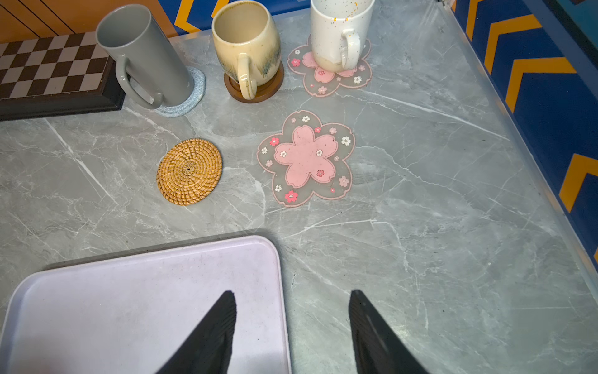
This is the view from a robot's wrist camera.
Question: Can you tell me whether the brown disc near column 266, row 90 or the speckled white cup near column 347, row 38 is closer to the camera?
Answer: The speckled white cup

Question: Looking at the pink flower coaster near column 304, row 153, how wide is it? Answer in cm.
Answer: ~14.7 cm

